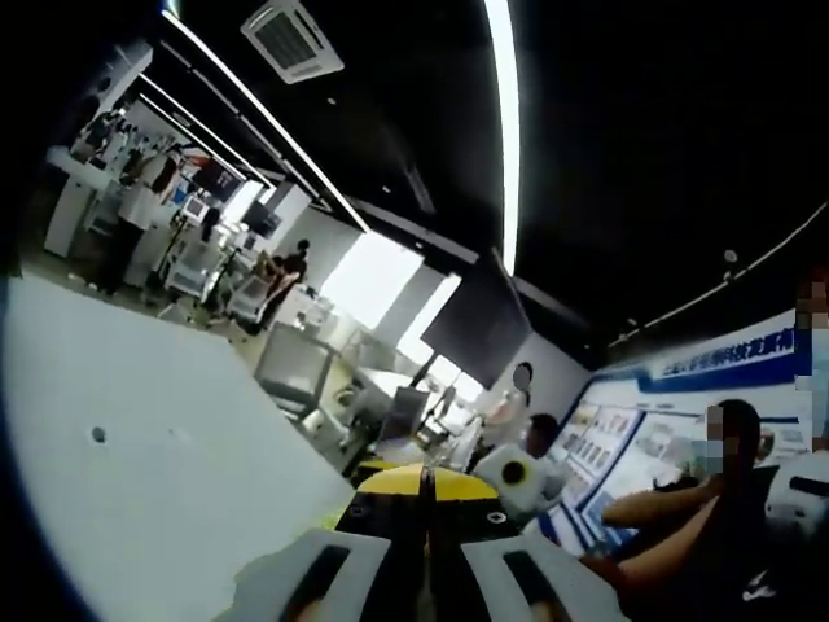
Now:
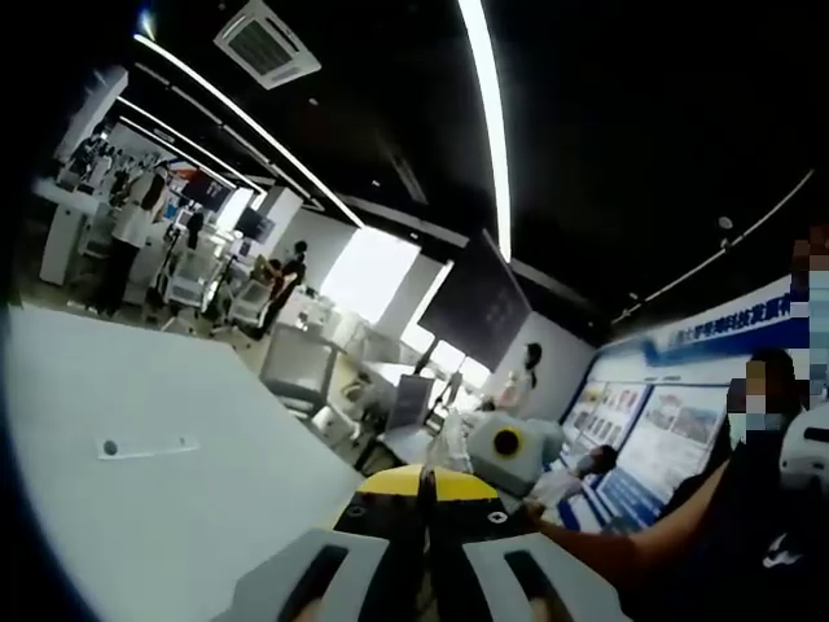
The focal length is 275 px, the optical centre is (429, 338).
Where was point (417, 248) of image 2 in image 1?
[421, 257]
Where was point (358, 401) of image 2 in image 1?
[349, 406]
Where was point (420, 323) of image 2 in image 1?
[422, 337]
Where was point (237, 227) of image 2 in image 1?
[244, 219]
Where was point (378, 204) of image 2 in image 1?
[386, 210]
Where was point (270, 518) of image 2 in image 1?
[255, 521]
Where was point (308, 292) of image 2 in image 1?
[309, 292]
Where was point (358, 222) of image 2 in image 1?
[364, 226]
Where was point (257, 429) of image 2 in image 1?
[247, 428]
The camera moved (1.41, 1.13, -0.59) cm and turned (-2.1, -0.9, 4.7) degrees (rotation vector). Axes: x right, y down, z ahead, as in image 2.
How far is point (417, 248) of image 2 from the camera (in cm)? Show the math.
In image 1: (421, 257)
Lens distortion: small
Corrected for the turn = (421, 257) rotated by (2.1, 0.9, -4.7) degrees = (418, 247)
Disparity in x = 418 − 417 = 1 px, too small to triangulate
Depth by eye ≈ 534.5 cm
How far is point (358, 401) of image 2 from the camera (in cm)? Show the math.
In image 1: (349, 406)
Lens distortion: small
Corrected for the turn = (349, 406) rotated by (2.1, 0.9, -4.7) degrees = (360, 401)
Disparity in x = 360 − 358 = 2 px, too small to triangulate
Depth by eye ≈ 236.6 cm
